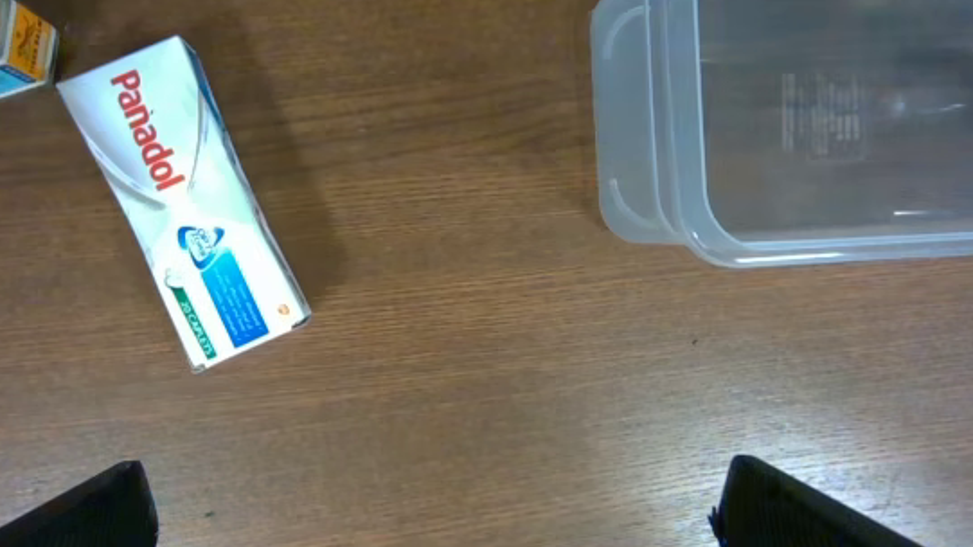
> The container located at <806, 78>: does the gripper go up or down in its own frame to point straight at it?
Up
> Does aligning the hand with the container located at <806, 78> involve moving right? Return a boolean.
True
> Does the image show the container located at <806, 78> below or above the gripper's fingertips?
Above
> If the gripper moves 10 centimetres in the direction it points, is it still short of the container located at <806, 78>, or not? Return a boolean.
True
